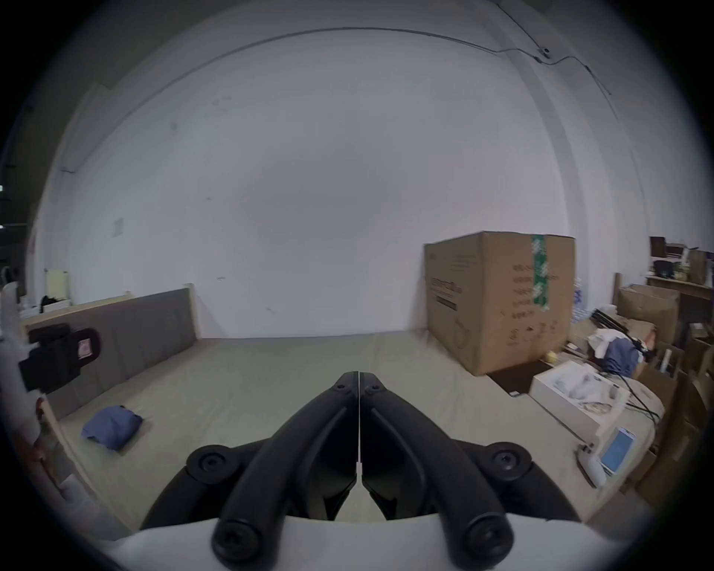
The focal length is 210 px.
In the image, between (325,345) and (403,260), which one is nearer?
(325,345)

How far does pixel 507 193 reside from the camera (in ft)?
3.670

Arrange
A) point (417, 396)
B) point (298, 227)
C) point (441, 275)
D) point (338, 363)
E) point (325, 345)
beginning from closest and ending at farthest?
point (417, 396)
point (338, 363)
point (441, 275)
point (325, 345)
point (298, 227)

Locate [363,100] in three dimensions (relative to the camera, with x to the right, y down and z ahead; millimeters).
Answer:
(46, -1222, 1048)

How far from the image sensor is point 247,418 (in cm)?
46.7

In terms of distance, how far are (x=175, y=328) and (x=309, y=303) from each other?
0.856m

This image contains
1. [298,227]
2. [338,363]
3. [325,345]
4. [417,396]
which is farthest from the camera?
[298,227]

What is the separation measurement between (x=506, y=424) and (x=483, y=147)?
1.557 meters

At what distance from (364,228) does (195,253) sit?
1128 millimetres

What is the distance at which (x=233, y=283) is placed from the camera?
116.9 cm

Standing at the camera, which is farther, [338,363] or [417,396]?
[338,363]

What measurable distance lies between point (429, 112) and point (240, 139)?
1284mm

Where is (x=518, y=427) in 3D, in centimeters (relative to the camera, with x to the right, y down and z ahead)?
(39.3, 34.5, 33.6)

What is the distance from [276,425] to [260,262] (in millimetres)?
940

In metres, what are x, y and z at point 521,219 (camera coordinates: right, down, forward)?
(1.154, -0.463, 1.146)

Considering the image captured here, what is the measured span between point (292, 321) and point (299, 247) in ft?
1.417

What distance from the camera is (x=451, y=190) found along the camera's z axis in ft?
3.686

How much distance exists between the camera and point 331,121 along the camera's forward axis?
1069 mm

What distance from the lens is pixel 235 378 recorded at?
69.1cm

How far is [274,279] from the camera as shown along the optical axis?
1.173 metres

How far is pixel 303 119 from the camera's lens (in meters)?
1.064

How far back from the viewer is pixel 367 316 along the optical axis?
1204mm

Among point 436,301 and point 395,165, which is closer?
point 436,301
